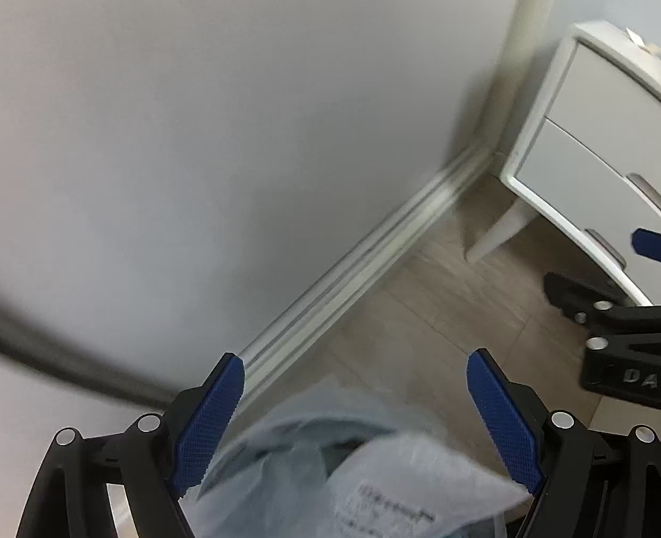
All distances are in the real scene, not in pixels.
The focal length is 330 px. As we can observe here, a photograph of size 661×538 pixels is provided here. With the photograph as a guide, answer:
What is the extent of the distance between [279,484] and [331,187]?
29.1 cm

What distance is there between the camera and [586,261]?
0.673m

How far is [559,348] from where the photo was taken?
0.574 m

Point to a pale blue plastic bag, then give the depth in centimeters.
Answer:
(282,460), 23.5 centimeters

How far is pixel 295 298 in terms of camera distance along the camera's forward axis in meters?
0.463

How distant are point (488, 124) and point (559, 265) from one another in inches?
15.12

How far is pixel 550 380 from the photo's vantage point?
1.779 feet

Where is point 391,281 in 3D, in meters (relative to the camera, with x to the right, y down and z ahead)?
(0.122, 0.026, 0.656)

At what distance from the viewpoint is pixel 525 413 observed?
7.0 centimetres

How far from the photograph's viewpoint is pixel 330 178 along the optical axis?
32.9 centimetres

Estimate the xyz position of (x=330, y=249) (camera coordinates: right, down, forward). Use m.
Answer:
(0.000, -0.026, 0.451)

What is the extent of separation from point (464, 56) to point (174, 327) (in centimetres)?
50.2

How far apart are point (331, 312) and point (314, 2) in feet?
1.466

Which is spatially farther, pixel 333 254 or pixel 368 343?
pixel 368 343

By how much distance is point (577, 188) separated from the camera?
34.6 centimetres

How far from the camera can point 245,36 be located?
0.145 meters

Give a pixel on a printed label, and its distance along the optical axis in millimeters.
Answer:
[400,509], 212 millimeters

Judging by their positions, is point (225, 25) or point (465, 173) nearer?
point (225, 25)

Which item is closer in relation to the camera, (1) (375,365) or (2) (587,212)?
(2) (587,212)
